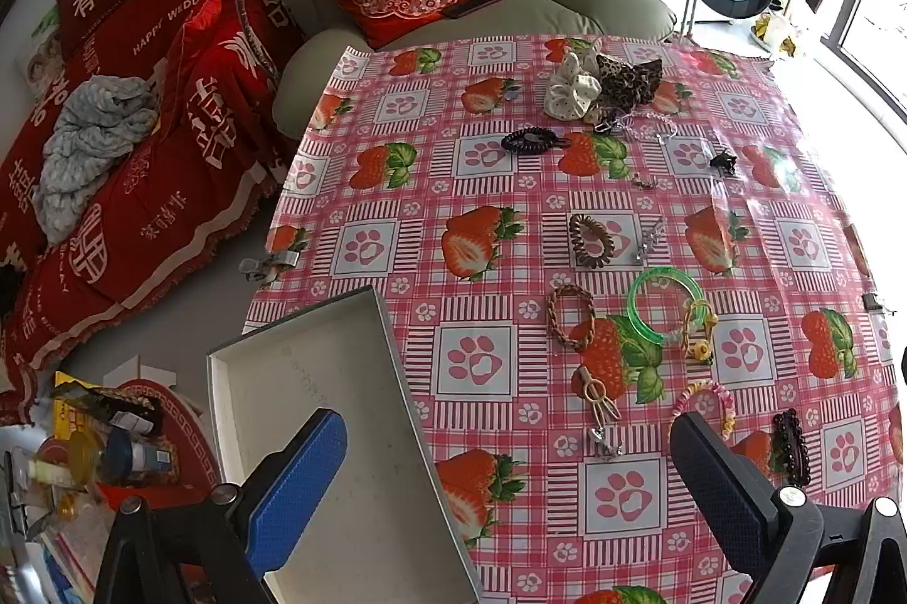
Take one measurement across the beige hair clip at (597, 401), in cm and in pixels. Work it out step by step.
True span ≈ 5.6 cm
Edges: (576, 369), (612, 423)
Span in the image = √((612 - 576)² + (423 - 369)²) = 65 px
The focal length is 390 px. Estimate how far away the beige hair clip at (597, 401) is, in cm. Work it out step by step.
Distance = focal length × true span / span in the image = 390 × 5.6 / 65 = 33.6 cm
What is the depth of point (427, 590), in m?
0.256
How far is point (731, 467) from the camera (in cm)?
7.7
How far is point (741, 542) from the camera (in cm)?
6.4
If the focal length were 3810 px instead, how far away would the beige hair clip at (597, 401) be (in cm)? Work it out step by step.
Distance = focal length × true span / span in the image = 3810 × 5.6 / 65 = 328.2 cm
